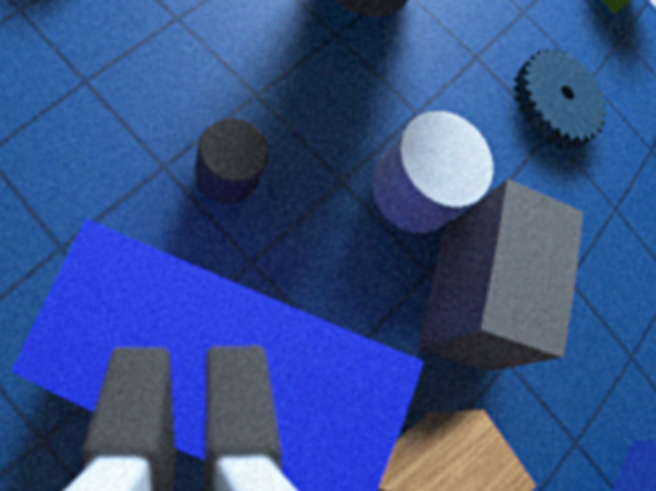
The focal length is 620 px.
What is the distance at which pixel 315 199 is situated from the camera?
0.234m

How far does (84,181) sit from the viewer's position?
8.32 inches

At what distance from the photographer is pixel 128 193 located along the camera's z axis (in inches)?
8.46

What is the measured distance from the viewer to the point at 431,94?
0.262 m

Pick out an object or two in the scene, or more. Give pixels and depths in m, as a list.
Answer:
- cylinder (230,161): 0.204 m
- block (193,311): 0.158 m

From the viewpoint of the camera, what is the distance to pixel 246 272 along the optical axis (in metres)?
0.219

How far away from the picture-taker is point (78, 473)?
185 millimetres

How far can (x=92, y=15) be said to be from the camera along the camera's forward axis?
0.230 metres

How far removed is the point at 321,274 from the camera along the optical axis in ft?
0.743
